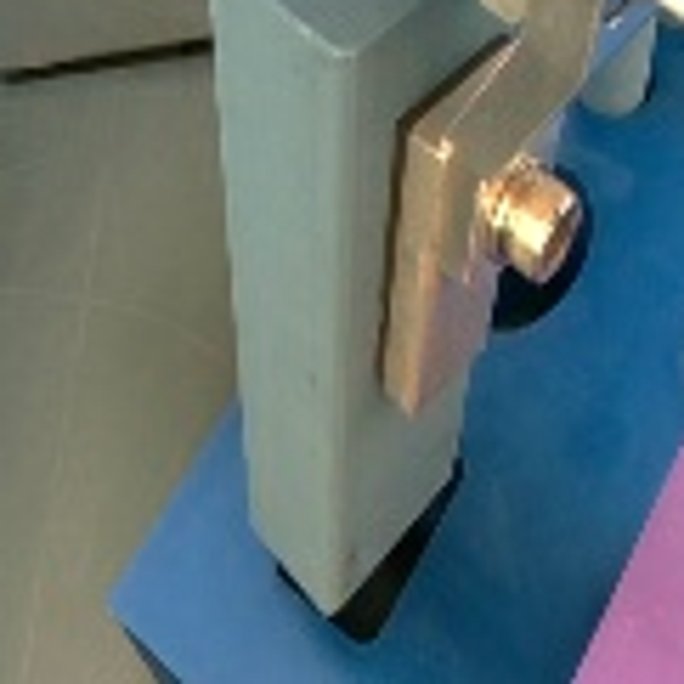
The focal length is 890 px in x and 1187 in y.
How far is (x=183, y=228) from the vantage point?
0.326m

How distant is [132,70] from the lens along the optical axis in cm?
36.8

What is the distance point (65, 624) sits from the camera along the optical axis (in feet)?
0.854

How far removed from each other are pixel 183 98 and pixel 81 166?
0.045 meters

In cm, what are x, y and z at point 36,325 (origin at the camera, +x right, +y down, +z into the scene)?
(-10.9, -0.4, 31.5)

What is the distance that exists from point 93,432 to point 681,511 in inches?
7.88

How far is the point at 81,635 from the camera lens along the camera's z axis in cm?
25.8

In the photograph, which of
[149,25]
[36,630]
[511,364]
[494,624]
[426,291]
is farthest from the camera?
[149,25]

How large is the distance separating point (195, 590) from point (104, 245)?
0.150 metres

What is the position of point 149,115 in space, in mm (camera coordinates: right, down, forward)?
(-76, -66, 355)

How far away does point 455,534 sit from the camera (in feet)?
0.668

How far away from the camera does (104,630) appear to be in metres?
0.258

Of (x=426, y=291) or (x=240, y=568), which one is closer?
(x=426, y=291)

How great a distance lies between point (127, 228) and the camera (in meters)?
0.329

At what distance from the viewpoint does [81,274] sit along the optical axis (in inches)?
12.68

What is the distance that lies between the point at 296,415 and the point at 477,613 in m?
0.063

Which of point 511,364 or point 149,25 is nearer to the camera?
point 511,364

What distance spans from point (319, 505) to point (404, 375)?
0.032 meters

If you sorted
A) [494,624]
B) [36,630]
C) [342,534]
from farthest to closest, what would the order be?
[36,630], [494,624], [342,534]

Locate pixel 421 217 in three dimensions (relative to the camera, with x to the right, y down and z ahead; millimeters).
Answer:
(11, -13, 125)

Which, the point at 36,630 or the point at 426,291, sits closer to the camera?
the point at 426,291

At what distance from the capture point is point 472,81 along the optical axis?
0.122 m
